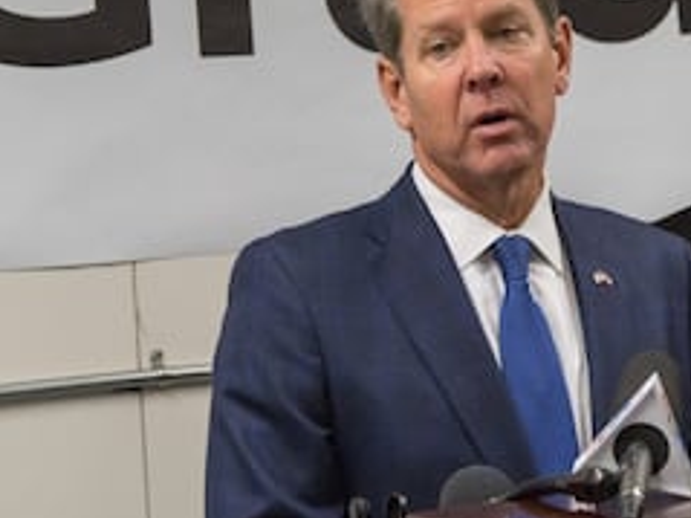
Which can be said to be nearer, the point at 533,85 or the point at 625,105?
the point at 533,85

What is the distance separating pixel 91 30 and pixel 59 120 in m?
0.15

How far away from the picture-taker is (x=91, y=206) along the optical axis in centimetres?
359

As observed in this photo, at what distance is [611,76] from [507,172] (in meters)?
1.39

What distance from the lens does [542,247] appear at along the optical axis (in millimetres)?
2767

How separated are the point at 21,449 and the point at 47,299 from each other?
0.79 feet

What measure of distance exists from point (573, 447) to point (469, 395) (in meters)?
0.14

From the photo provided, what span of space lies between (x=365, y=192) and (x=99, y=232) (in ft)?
1.65

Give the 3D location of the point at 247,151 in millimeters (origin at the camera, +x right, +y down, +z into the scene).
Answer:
(-163, -177, 3726)

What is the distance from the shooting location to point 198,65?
12.1ft

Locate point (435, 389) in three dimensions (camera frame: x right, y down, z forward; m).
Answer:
(0.10, 0.15, 2.60)

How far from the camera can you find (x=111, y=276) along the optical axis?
361 centimetres

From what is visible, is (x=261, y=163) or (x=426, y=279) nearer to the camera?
(x=426, y=279)

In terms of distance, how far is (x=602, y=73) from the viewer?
404cm

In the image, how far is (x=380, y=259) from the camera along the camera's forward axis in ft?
8.89

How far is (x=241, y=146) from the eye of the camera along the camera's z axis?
372 centimetres

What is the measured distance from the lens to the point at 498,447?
257cm

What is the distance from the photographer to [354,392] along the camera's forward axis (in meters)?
2.61

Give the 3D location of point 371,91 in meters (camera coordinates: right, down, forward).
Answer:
(0.04, -0.28, 3.83)

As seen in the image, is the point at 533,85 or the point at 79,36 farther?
the point at 79,36

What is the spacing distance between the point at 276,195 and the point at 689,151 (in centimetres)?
82
